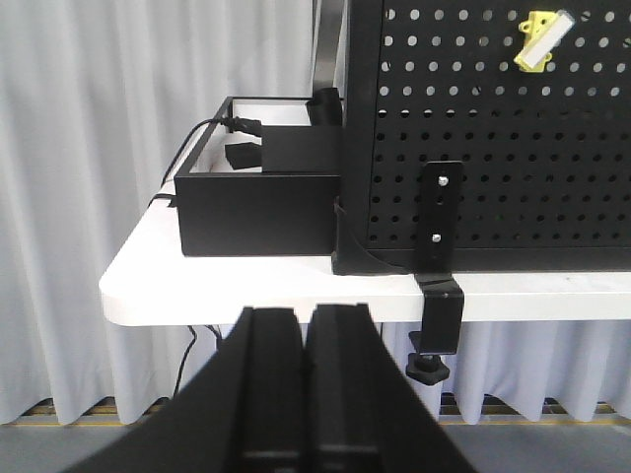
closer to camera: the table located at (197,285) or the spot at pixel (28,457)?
The table located at (197,285)
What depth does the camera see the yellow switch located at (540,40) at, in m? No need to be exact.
0.31 metres
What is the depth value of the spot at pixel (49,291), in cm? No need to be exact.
122 centimetres
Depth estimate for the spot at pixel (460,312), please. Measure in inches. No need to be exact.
14 inches
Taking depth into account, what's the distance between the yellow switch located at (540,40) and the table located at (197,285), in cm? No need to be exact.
29 centimetres
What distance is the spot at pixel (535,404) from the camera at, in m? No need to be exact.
1.34 metres
